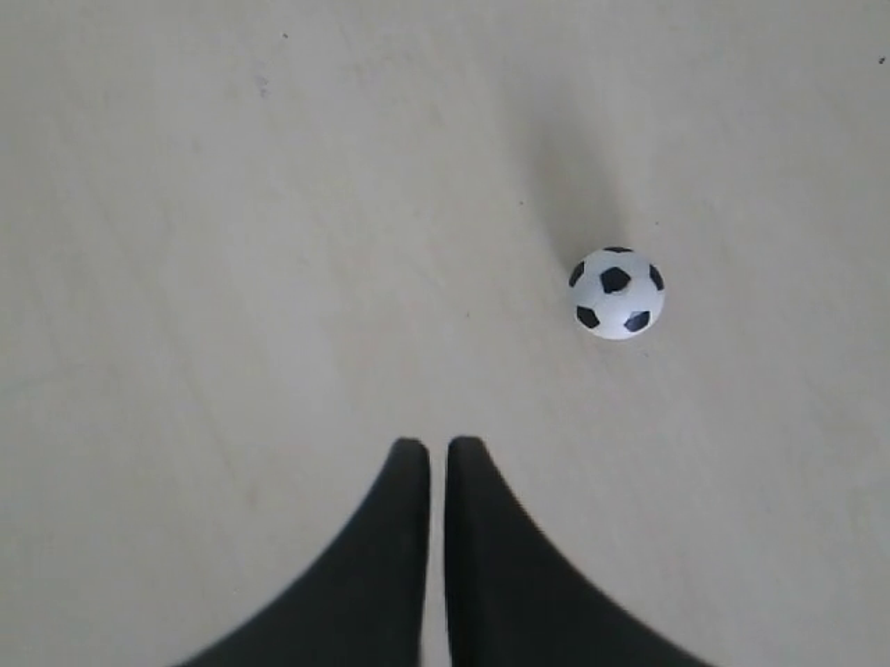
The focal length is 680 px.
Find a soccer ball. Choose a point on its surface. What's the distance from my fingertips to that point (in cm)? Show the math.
Where the fingertips would meet: at (439, 487), depth ~ 12.0 cm
Soccer ball: at (616, 285), depth ~ 24.4 cm
Forward = object depth - fingertip depth = 24.4 - 12.0 = 12.4 cm
Right of the fingertips ~ 6.2 cm
Down from the fingertips ~ -3.9 cm
Straight-line distance = sqrt(forward**2 + right**2 + down**2) = sqrt(12.4**2 + 6.2**2 + (-3.9)**2) = 14.4 cm
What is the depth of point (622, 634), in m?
0.06
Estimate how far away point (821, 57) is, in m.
0.27
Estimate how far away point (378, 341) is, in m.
0.29
